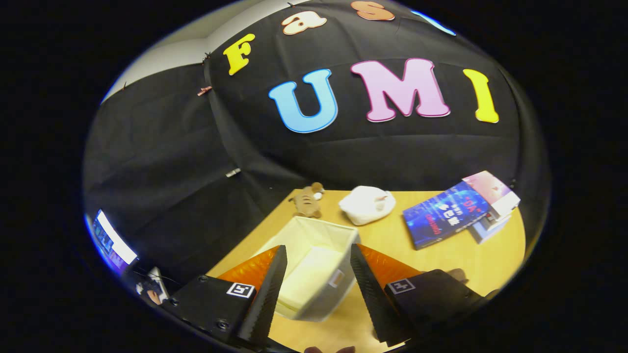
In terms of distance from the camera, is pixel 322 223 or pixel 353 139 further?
pixel 353 139

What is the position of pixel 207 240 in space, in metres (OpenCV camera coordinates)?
(-0.724, 0.437, 0.808)

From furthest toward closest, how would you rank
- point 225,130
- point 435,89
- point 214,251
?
point 225,130, point 214,251, point 435,89

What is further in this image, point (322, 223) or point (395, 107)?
point (395, 107)

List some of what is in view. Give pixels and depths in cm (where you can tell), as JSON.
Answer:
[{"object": "blue book", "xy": [445, 214], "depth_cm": 36.3}, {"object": "cream fabric storage box", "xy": [338, 235], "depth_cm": 39.1}, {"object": "small brown plush toy", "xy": [306, 200], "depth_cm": 70.0}, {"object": "wooden table", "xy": [441, 264]}]

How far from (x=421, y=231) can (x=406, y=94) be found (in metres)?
0.569

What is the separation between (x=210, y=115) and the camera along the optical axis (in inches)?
34.76

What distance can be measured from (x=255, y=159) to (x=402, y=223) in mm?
943

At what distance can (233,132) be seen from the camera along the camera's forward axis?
0.956 m

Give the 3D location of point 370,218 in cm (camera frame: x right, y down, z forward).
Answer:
(17.3, 13.4, 49.8)

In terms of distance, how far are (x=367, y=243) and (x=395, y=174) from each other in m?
0.405

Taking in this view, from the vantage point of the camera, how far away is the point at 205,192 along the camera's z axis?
855 millimetres

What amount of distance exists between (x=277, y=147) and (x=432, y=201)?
821 millimetres

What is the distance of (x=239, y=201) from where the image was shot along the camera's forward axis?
103.2 cm

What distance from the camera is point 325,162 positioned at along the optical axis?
81.7 cm

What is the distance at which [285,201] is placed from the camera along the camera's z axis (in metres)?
0.865

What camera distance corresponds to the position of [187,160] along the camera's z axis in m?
0.767

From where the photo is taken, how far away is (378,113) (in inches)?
22.30
